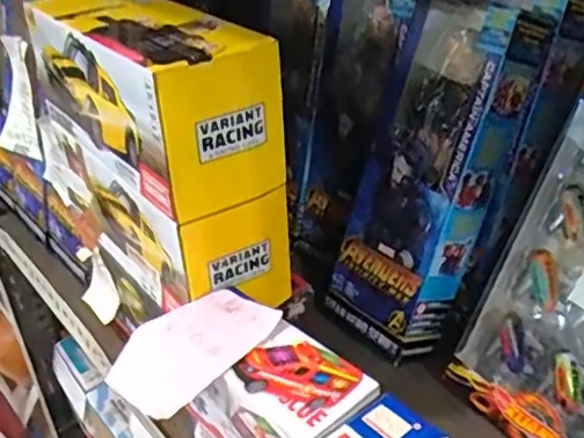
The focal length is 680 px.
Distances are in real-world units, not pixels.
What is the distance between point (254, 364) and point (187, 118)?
6.18 inches

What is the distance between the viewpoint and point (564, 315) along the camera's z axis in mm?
519

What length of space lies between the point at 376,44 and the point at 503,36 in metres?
0.147

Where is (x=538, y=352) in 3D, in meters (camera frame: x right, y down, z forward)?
(0.190, 0.103, 0.531)

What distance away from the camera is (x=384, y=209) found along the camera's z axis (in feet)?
1.968

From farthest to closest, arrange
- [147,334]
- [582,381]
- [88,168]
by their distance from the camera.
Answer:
1. [88,168]
2. [582,381]
3. [147,334]

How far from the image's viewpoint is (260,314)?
0.453 meters

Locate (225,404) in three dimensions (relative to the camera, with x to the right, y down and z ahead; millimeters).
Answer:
(-42, 116, 427)

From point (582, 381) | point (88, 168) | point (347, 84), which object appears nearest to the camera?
point (582, 381)

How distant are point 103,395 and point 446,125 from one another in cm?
67.9

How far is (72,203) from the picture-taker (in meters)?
0.691

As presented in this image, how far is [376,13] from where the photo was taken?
0.625 m

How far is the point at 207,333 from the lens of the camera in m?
0.450

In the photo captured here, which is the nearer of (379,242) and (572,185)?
(572,185)

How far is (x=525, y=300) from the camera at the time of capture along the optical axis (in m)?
0.548

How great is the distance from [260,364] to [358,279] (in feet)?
0.718

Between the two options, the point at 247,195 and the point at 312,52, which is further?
the point at 312,52

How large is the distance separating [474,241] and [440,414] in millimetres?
160

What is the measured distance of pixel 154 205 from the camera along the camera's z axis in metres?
0.471

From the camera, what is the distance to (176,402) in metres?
0.404

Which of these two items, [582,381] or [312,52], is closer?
[582,381]

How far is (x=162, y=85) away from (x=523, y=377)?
35.3 cm

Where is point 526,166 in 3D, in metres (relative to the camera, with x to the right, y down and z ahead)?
(0.200, -0.045, 0.584)
